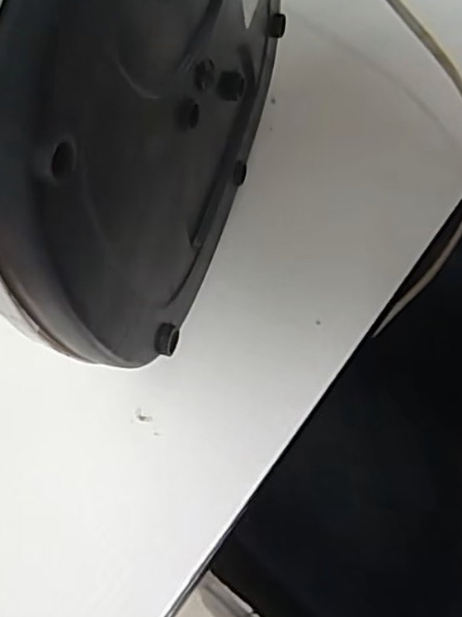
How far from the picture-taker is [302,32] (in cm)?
36.0

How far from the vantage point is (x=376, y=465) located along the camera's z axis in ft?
1.488

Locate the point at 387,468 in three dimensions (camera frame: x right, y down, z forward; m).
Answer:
(0.097, 0.096, 0.453)

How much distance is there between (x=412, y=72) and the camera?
34.9 centimetres

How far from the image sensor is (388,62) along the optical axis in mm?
352

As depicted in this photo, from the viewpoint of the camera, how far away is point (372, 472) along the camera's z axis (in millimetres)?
454

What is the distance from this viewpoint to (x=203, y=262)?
276 mm

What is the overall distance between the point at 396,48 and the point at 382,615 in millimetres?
359

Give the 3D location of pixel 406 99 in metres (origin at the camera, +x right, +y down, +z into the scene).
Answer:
(0.100, -0.124, 0.350)

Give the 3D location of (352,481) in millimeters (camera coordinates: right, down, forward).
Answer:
(75, 106, 457)

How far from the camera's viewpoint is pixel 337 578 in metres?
0.466

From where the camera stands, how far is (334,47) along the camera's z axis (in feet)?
1.172

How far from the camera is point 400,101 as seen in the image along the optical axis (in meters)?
0.351
